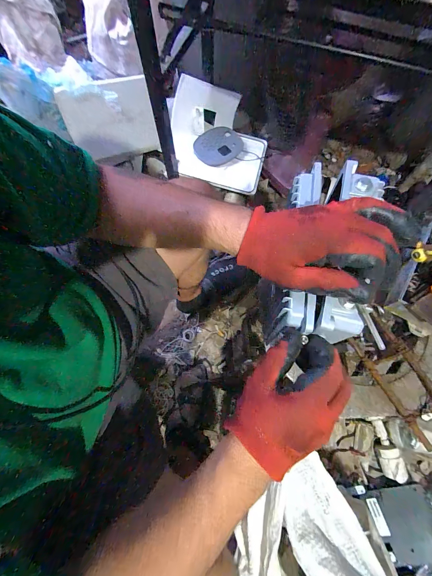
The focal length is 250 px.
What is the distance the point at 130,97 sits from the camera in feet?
2.533

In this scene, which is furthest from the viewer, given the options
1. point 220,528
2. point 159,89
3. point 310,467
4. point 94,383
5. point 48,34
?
point 48,34

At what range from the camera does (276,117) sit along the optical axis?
0.954 metres

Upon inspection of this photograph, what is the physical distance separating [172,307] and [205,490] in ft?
2.281

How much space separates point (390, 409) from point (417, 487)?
0.390 meters

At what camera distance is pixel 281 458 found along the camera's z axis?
0.721 ft

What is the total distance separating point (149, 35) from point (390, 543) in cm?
128.1

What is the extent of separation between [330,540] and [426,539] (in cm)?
46.3

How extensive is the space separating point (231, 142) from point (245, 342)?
2.426 feet

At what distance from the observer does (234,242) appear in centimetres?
25.3

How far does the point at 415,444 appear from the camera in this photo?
685 millimetres

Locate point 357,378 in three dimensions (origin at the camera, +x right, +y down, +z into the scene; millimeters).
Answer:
(275, 176, 486)

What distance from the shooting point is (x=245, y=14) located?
43.1 cm

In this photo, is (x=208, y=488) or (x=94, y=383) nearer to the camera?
(x=208, y=488)

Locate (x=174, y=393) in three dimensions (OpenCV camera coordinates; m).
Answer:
(-0.136, 0.342, 0.815)

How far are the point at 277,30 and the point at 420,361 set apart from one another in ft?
2.183

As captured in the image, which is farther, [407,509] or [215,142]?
[215,142]

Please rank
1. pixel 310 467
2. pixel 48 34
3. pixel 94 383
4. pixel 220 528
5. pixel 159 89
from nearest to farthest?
pixel 220 528
pixel 94 383
pixel 310 467
pixel 159 89
pixel 48 34

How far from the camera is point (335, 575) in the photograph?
321 mm

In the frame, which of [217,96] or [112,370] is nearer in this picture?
[112,370]

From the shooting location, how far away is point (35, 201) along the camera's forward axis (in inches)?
11.79

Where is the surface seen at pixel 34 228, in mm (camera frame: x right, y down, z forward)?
(-226, -74, 311)

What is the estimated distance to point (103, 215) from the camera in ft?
1.087
